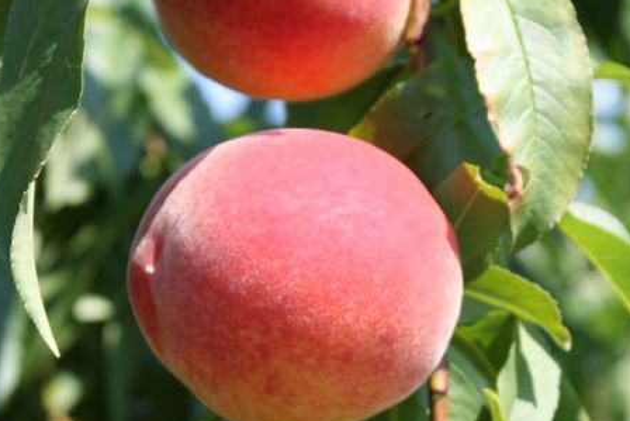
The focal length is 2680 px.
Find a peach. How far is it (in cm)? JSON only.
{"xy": [296, 280], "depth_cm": 57.8}
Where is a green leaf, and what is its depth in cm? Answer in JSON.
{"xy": [54, 42], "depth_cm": 60.5}
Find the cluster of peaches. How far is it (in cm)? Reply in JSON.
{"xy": [315, 354], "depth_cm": 58.1}
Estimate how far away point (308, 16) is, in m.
0.63
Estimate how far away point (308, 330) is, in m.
0.58
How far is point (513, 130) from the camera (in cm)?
63.1
